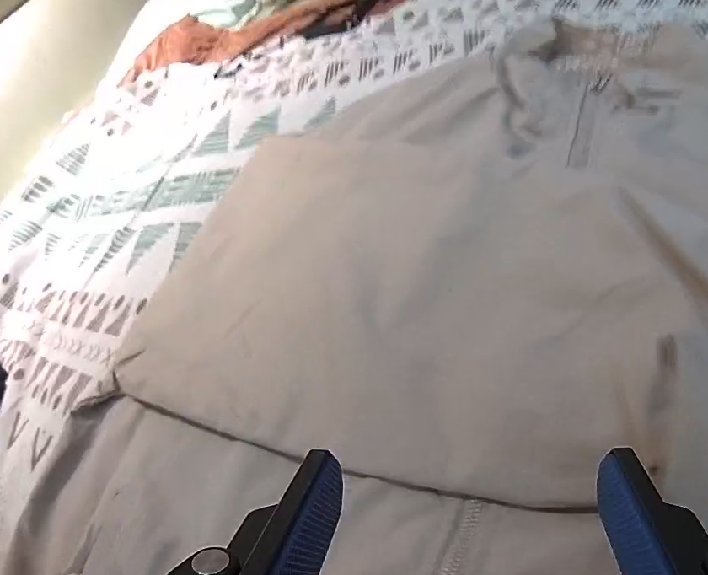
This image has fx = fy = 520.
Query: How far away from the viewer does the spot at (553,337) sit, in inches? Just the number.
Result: 9.9
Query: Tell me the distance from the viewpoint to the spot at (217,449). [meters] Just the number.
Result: 0.313
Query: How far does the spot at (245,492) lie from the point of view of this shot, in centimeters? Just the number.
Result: 28.3
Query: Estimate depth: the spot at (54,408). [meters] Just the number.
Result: 0.451
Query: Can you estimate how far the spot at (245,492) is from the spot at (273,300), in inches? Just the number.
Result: 5.6
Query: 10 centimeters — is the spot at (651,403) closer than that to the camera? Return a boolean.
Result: false
